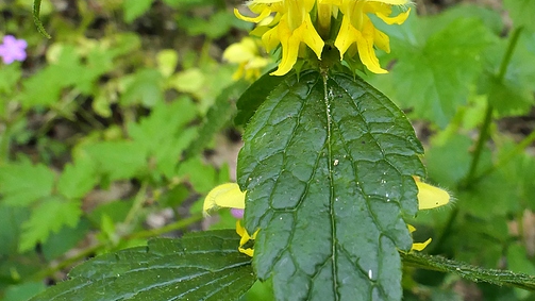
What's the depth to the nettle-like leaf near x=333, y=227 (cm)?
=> 9.9 cm.
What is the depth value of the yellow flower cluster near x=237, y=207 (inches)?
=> 5.1 in.
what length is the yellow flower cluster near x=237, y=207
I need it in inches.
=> 1.8 in.
